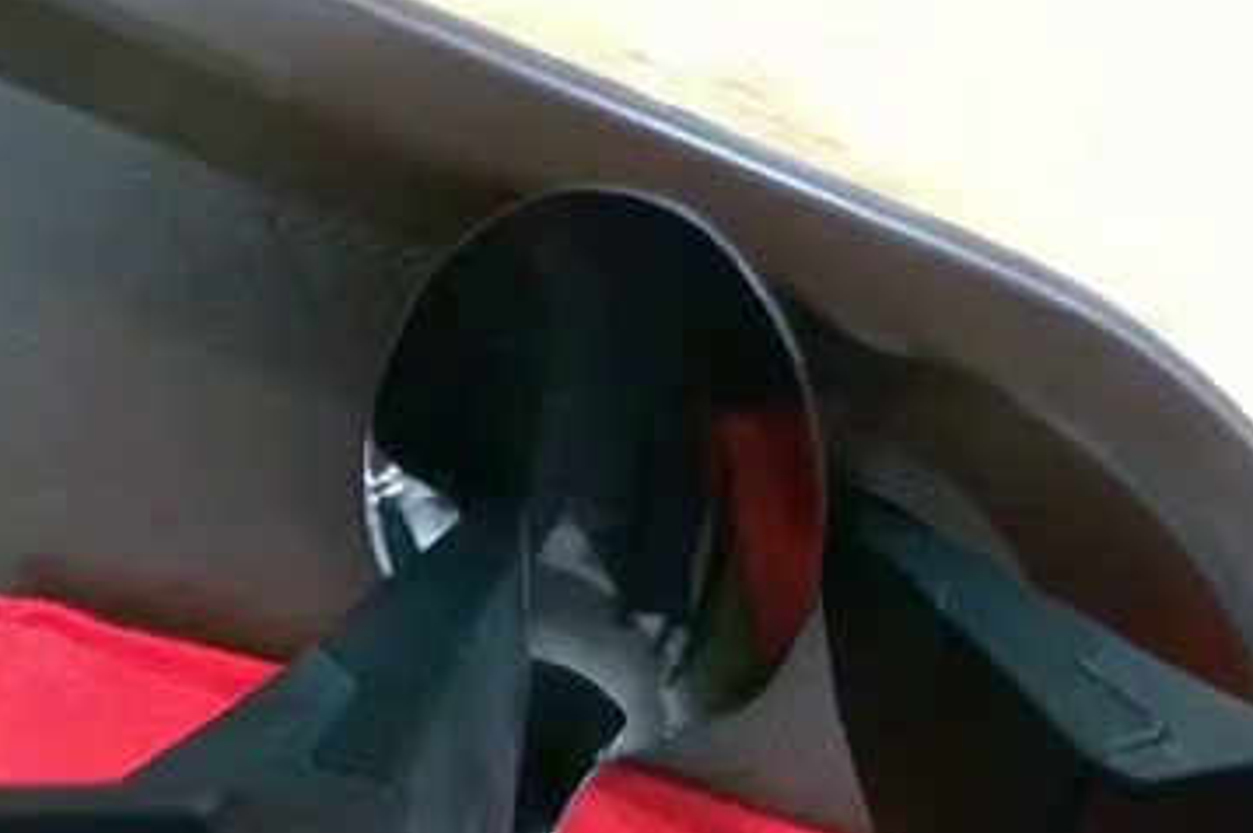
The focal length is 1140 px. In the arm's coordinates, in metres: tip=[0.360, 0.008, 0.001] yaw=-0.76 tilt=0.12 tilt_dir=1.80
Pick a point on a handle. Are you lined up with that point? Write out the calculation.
Handle: at (551, 631)
Where the gripper would land: (680, 546)
Gap right in the image ≈ -0.011 m
Gap up in the image ≈ -0.005 m
Image right, in the arm's axes = (cos(yaw), sin(yaw)) = (cos(-0.76), sin(-0.76)) = (0.725, -0.689)
Image up, in the arm's axes = (-sin(yaw), cos(yaw)) = (0.689, 0.725)
Move = gap right · image right + gap up · image up = -0.011 · (0.725, -0.689) + (-0.005) · (0.689, 0.725) = (-0.011, 0.004) m
Goal = tip + move = (0.360, 0.008) + (-0.011, 0.004) = (0.349, 0.012) m
Distance to move = √((-0.011)² + 0.004²) = 0.012 m
Lined up (within 0.02 m)? 0.012 < 0.02, so yes
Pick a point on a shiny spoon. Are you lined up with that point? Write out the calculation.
Shiny spoon: at (596, 428)
Where the gripper would land: (680, 546)
Gap right in the image ≈ -0.007 m
Gap up in the image ≈ 0.014 m
Image right, in the arm's axes = (cos(yaw), sin(yaw)) = (cos(-0.76), sin(-0.76)) = (0.725, -0.689)
Image up, in the arm's axes = (-sin(yaw), cos(yaw)) = (0.689, 0.725)
Move = gap right · image right + gap up · image up = -0.007 · (0.725, -0.689) + 0.014 · (0.689, 0.725) = (0.005, 0.015) m
Goal = tip + move = (0.360, 0.008) + (0.005, 0.015) = (0.365, 0.023) m
Distance to move = √(0.005² + 0.015²) = 0.016 m
Lined up (within 0.02 m)? 0.016 < 0.02, so yes
